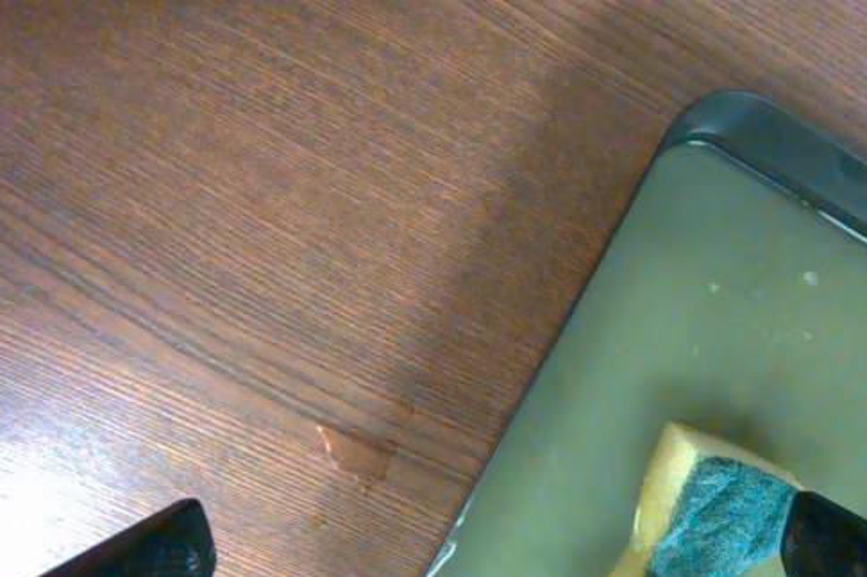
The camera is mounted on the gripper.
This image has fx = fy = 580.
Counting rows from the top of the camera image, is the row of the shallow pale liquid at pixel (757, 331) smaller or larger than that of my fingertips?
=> Smaller
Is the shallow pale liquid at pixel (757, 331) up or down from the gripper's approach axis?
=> Down
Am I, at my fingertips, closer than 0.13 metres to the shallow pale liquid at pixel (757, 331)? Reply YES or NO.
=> NO
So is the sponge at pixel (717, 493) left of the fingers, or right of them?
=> Right
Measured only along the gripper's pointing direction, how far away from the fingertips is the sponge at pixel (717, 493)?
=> 3.4 inches
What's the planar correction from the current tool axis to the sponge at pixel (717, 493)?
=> 3.0 inches to the right, 2.8 inches down
